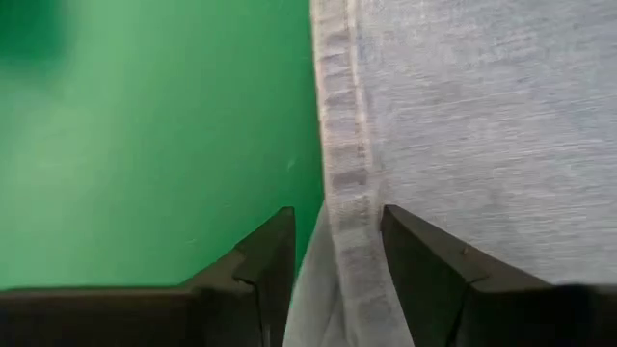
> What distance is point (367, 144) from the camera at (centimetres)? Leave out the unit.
11.7
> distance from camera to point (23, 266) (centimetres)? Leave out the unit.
12.2
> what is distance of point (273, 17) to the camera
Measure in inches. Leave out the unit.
5.3
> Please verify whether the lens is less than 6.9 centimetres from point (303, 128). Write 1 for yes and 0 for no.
0
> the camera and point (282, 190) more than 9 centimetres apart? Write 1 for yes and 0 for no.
1
